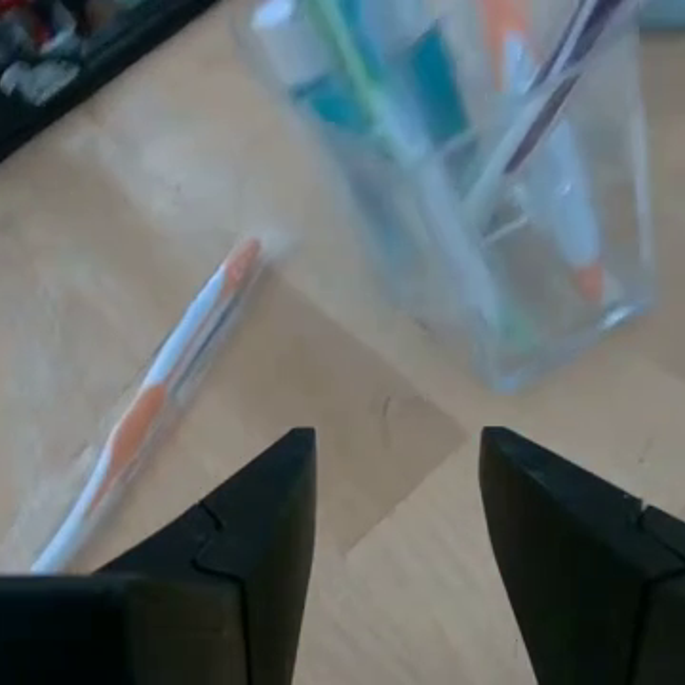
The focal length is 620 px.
The orange-and-white toothbrush located at column 185, row 354 lies to the gripper's left.
The orange-and-white toothbrush located at column 185, row 354 lies ahead of the gripper tips, along the gripper axis, by 13 cm.
